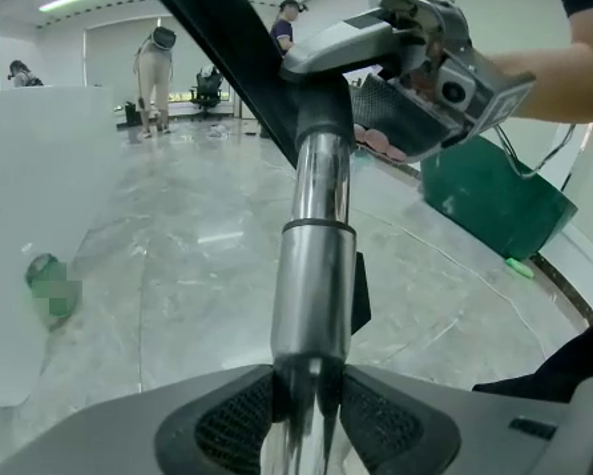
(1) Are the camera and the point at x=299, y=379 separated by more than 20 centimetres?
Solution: No.
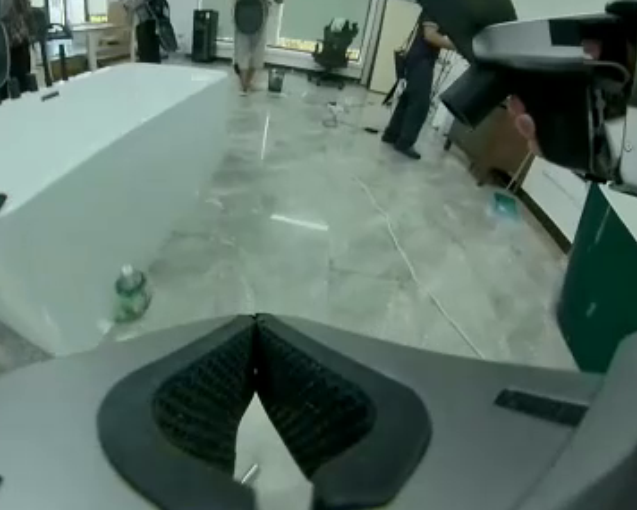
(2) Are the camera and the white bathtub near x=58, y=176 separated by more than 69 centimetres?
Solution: No.
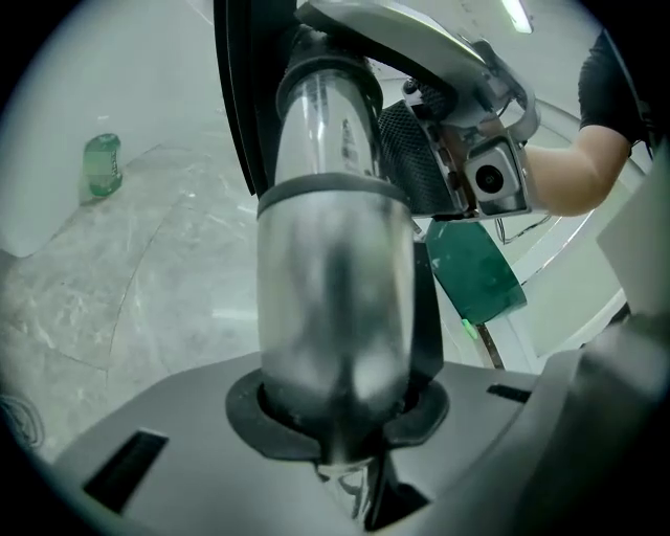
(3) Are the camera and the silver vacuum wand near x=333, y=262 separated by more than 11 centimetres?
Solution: No.
